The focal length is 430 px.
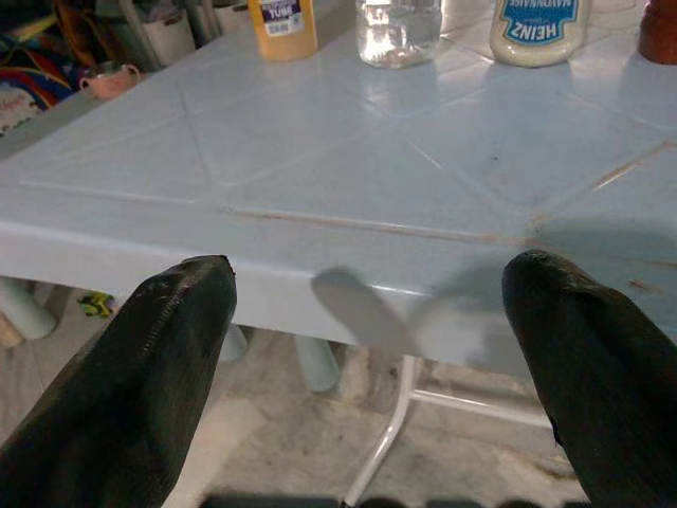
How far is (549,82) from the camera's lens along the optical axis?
0.281 meters

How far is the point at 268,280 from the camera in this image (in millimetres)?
170

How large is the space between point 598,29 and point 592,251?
28.4cm

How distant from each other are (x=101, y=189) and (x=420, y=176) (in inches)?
6.74

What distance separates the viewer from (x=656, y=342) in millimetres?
64

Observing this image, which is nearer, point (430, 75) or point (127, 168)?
point (127, 168)

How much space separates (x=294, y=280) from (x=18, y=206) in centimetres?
17.1

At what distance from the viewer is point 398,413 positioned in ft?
2.666

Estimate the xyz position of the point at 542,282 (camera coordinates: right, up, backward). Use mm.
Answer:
(40, -6, -86)

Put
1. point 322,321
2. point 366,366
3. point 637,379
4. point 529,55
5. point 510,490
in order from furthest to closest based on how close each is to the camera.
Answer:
point 366,366 → point 510,490 → point 529,55 → point 322,321 → point 637,379

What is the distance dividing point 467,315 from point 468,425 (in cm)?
80.7

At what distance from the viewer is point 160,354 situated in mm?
65

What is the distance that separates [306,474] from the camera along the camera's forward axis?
2.750 ft

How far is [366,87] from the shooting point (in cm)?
31.2

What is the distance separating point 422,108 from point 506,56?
3.49 inches

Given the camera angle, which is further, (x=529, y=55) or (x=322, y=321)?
(x=529, y=55)

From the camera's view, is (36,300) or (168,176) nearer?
(168,176)

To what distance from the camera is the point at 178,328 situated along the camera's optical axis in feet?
0.235

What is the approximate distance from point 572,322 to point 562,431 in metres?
0.021

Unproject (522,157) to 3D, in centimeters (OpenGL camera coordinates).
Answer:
(8.9, 4.7, -21.3)

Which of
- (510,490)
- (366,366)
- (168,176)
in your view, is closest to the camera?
(168,176)

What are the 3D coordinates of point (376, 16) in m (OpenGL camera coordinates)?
(0.024, 0.169, -0.307)

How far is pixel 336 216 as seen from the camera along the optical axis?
190 mm
